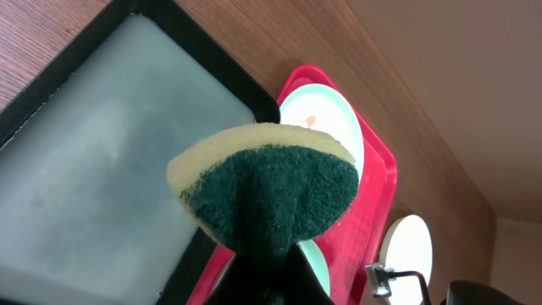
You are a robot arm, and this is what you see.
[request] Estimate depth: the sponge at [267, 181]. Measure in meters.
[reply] roughly 0.074 m
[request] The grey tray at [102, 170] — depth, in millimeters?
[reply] roughly 237 mm
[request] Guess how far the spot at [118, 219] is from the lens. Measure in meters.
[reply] roughly 0.243 m
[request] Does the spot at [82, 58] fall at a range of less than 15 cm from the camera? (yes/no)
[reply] no
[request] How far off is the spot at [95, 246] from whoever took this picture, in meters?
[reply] roughly 0.231 m
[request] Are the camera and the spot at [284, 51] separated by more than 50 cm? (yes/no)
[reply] no
